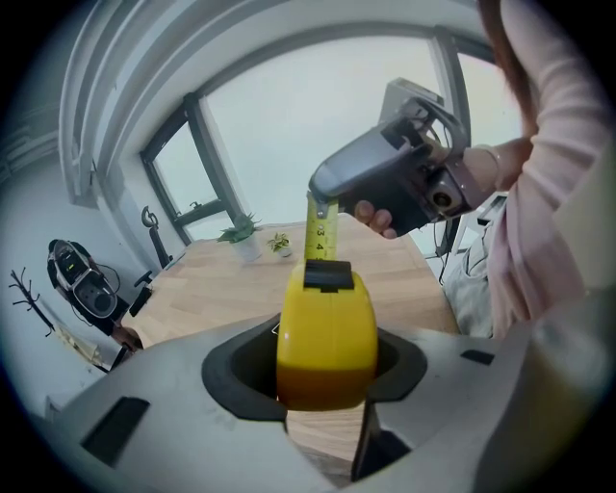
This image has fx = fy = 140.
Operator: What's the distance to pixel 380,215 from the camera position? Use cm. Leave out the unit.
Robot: 12.4
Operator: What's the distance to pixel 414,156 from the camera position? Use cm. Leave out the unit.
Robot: 9.5
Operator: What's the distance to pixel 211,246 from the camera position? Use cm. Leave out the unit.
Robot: 79.5
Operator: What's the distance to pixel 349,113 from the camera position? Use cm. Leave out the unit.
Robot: 65.7
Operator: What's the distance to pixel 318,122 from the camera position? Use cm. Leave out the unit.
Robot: 71.7
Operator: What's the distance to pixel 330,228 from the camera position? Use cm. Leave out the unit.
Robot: 10.5
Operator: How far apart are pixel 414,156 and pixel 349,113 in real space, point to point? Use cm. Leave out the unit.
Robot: 90.2
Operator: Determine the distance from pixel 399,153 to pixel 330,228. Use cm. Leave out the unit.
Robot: 7.4
